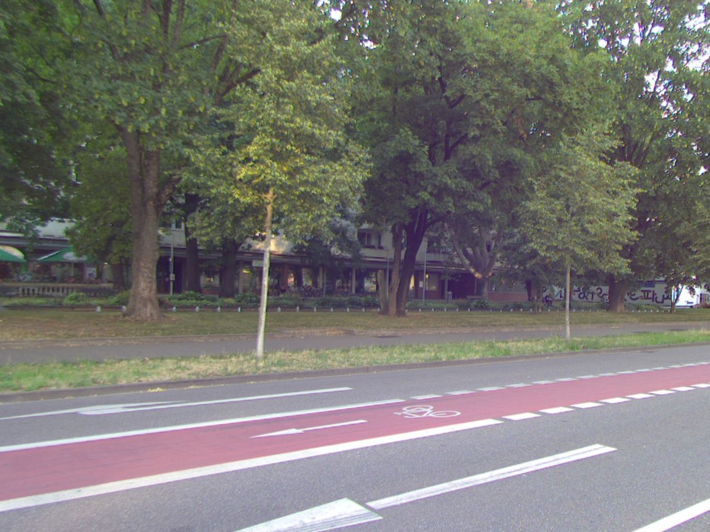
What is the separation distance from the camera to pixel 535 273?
28611mm

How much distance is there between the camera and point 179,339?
635 inches

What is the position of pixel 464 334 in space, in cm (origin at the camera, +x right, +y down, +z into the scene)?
(365, 219, 1996)

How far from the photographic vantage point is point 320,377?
37.3ft

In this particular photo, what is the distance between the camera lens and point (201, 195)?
13.5 metres

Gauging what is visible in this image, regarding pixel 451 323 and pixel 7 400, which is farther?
pixel 451 323

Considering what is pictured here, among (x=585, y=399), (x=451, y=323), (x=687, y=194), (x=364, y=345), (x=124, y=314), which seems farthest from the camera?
(x=687, y=194)

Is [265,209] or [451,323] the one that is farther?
[451,323]

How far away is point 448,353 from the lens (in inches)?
543

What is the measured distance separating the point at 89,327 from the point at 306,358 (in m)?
6.84

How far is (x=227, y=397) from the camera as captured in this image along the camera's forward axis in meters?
9.18

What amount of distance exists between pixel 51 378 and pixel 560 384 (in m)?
8.25

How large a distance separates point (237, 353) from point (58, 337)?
4255 mm

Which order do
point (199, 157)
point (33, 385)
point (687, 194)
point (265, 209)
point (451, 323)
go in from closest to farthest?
point (33, 385) → point (199, 157) → point (265, 209) → point (451, 323) → point (687, 194)

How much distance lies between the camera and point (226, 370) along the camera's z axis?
1112cm

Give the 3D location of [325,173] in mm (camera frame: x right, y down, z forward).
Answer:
(-541, -1694, 11879)

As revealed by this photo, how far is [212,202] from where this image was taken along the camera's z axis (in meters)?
13.2

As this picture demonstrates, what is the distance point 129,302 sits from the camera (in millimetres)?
18791

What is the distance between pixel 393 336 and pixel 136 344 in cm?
725

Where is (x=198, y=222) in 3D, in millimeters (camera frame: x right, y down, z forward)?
(-3199, -856, 13200)

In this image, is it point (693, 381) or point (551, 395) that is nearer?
point (551, 395)

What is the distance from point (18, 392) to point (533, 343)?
509 inches

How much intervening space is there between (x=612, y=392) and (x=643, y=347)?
1001cm
